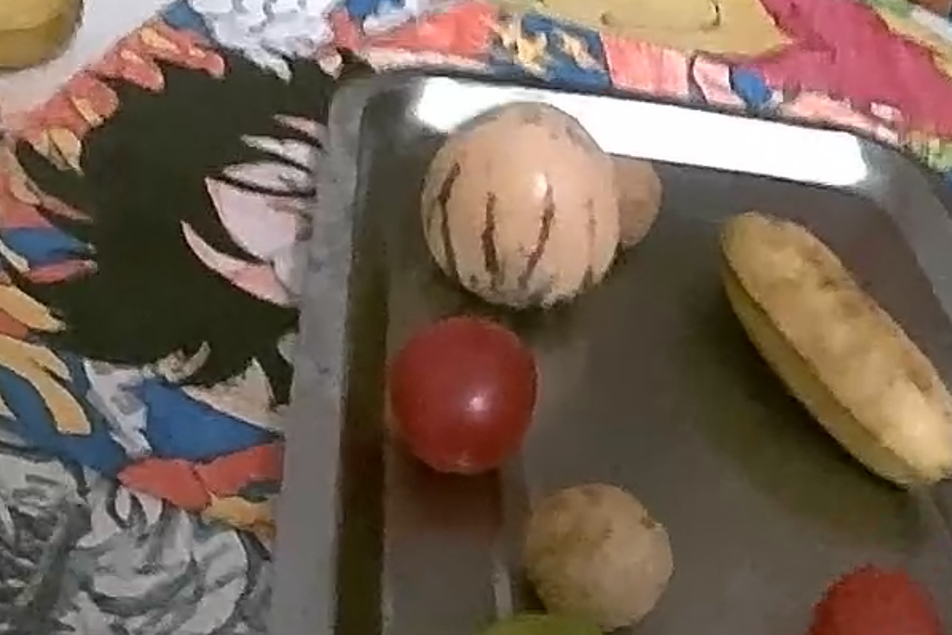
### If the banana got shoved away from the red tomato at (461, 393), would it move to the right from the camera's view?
yes

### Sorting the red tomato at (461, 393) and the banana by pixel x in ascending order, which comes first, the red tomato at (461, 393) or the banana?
the red tomato

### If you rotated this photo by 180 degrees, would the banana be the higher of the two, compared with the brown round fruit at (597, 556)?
no

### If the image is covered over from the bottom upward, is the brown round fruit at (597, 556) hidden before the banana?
yes

